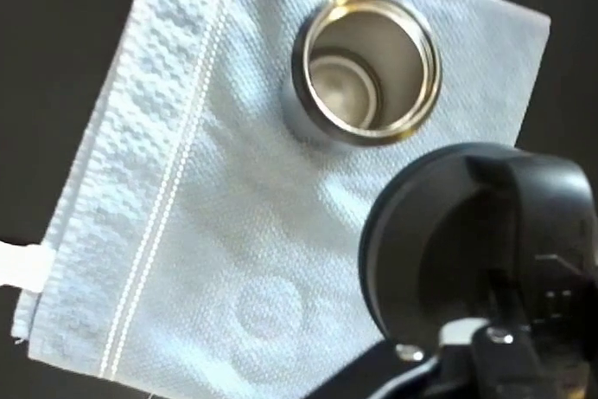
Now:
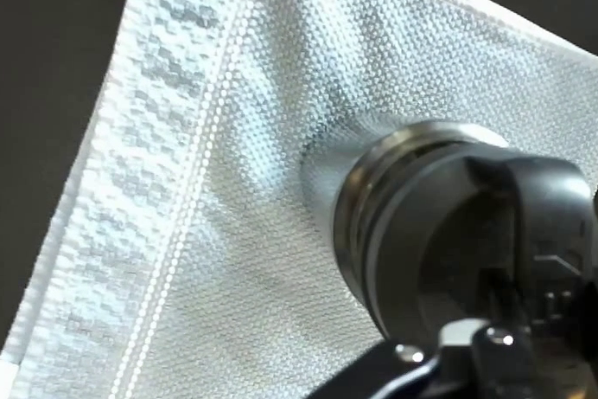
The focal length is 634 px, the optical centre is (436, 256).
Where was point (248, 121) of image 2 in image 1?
[238, 54]
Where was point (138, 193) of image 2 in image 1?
[153, 110]
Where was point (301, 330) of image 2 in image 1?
[283, 228]
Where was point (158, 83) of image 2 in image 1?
[168, 23]
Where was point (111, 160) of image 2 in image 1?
[132, 83]
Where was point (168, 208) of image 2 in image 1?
[176, 123]
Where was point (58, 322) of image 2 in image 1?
[88, 215]
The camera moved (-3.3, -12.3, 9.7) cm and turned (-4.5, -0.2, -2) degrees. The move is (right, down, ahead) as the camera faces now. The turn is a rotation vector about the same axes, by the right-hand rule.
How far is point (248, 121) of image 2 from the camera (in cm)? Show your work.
In image 1: (238, 54)
Lens distortion: small
Without the rotation = (238, 54) rotated by (4.5, 0.2, 2) degrees = (243, -9)
Parallax in y = -9 - 121 = -130 px
Pixels from centre = -9 - 256 = -265 px
Depth = (focal length · move down - pixels from centre · move ahead) / parallax = (634 · (-12.3) - (-265) · 9.7) / (-130) = (-7798.2 - (-2570.5)) / (-130) = -5227.7 / (-130) = 40.2 cm
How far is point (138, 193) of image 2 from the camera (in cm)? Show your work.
In image 1: (153, 110)
Lens distortion: small
Without the rotation = (153, 110) rotated by (4.5, 0.2, 2) degrees = (156, 47)
Parallax in y = 47 - 193 = -146 px
Pixels from centre = 47 - 256 = -209 px
Depth = (focal length · move down - pixels from centre · move ahead) / parallax = (634 · (-12.3) - (-209) · 9.7) / (-146) = (-7798.2 - (-2027.3)) / (-146) = -5770.9 / (-146) = 39.5 cm
